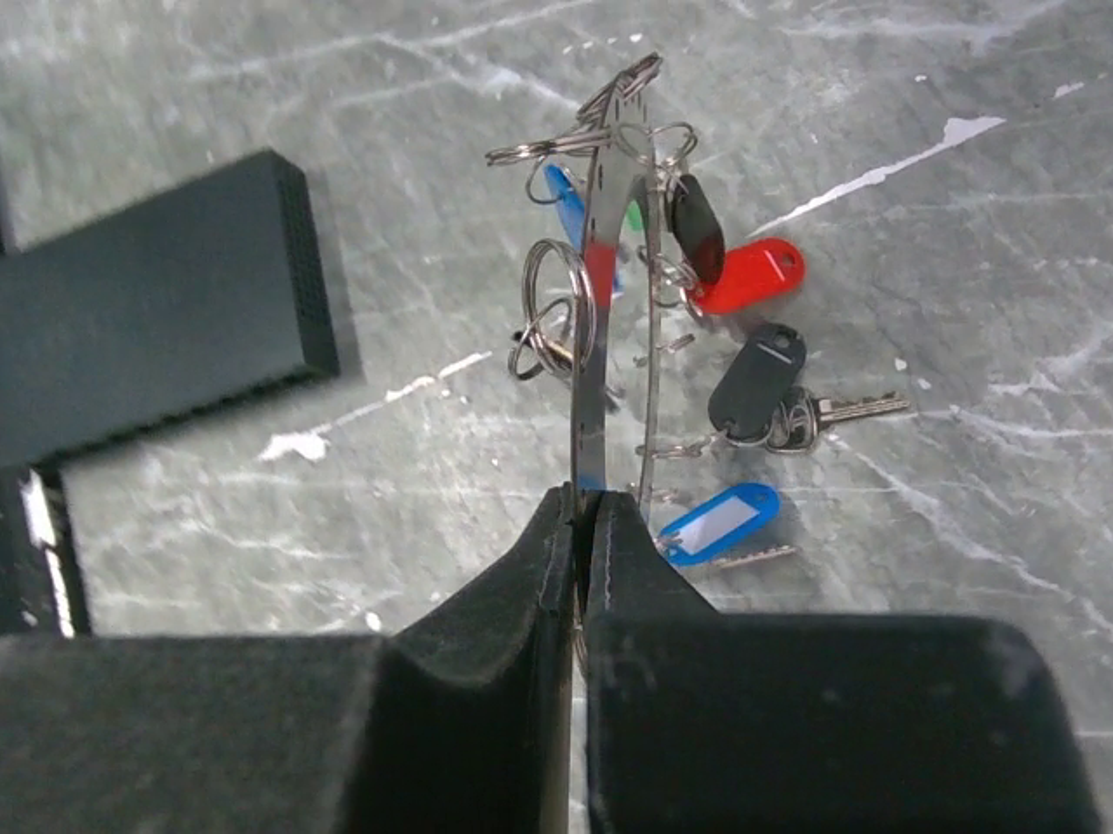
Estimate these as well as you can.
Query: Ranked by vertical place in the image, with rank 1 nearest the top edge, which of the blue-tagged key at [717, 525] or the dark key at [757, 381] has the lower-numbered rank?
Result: The dark key
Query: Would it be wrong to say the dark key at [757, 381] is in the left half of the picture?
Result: Yes
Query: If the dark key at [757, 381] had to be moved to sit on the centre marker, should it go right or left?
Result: Left
